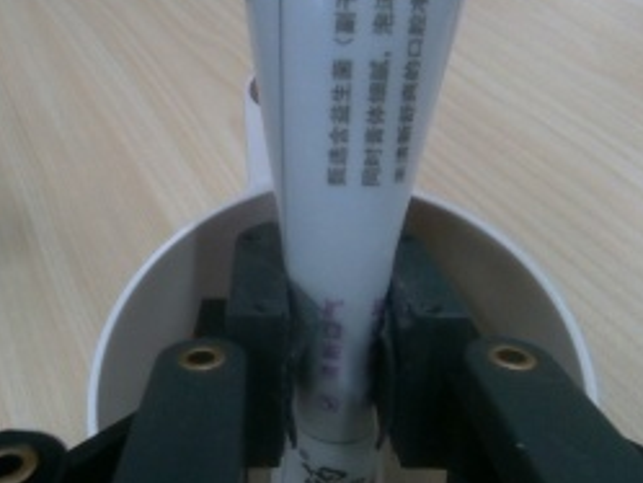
1. Depth of the tube at <344, 125> from the viewer? Tell me briefly.
Roughly 6.6 cm from the viewpoint.
2. Is pixel <641, 262> set back farther from the camera than pixel <602, 391>? (Y/N)
Y
3. Pixel <45, 419>: more than 40 cm from the lens or not? (Y/N)
N
4. is pixel <535, 218> more distant from the lens than pixel <313, 267>
(Y/N)
Y
5. Depth to pixel <236, 138>, please. Answer in a sentence.
The depth is 26.6 cm.
6. What's the spatial distance between pixel <45, 419> and the tube at <344, 125>? Answer in a sentence.
It's about 16.5 cm.
7. Judge whether pixel <409, 339> lies more than 10 cm away from the camera. (Y/N)
N
8. Based on this photo, what's the distance between pixel <409, 339> and pixel <535, 218>? Tell me briefly.
About 17.5 cm.
